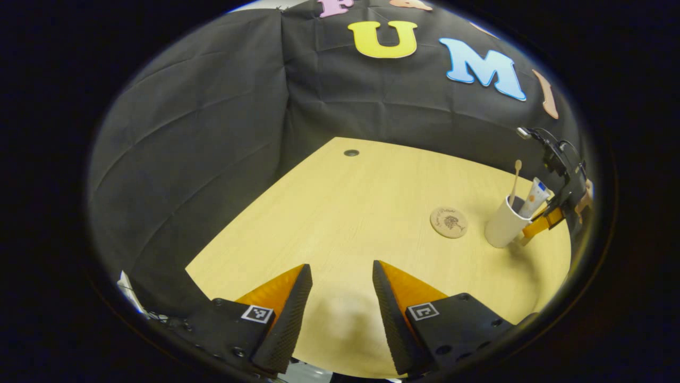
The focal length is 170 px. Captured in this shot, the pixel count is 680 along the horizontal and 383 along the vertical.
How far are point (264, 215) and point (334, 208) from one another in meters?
0.188

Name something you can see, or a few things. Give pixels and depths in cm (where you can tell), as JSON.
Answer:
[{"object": "cup", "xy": [501, 230]}, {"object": "light wooden table", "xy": [345, 213], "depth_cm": 40.6}, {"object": "coaster", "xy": [449, 222], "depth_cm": 33.9}]

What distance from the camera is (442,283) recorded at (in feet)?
0.755

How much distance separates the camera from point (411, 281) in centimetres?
10.2

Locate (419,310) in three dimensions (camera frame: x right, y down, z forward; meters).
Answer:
(0.042, 0.070, 0.061)

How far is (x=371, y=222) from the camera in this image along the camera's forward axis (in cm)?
37.7

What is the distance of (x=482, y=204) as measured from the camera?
0.372 meters

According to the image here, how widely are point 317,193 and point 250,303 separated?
40.9 cm

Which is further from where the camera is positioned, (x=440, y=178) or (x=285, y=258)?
(x=440, y=178)

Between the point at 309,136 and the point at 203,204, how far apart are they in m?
0.762

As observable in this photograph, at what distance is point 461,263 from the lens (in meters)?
0.252

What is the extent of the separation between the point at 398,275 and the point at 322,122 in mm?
984

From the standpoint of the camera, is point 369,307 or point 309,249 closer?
point 369,307

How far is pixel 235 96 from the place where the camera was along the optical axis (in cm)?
57.0

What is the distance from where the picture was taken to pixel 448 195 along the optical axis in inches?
16.63

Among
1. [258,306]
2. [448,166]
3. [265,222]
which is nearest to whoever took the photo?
[258,306]

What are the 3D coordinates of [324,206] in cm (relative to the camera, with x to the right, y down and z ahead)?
(-3.9, 3.7, 42.9)

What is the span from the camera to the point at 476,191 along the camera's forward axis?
0.419 meters
